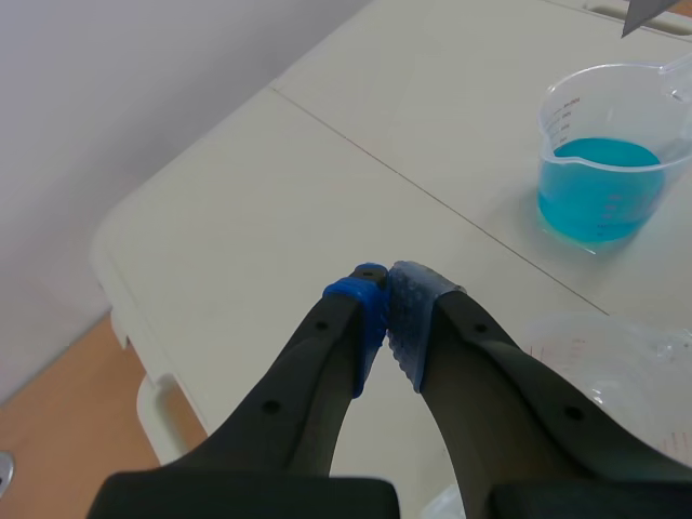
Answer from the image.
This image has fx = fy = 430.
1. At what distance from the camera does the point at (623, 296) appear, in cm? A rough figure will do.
About 28 cm
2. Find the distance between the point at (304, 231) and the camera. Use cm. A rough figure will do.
About 37 cm
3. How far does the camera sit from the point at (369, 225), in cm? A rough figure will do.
About 36 cm
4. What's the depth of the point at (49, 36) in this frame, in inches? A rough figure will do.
About 18 in
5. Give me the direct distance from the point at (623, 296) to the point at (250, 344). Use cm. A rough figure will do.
About 27 cm
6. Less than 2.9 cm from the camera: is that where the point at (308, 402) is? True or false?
False
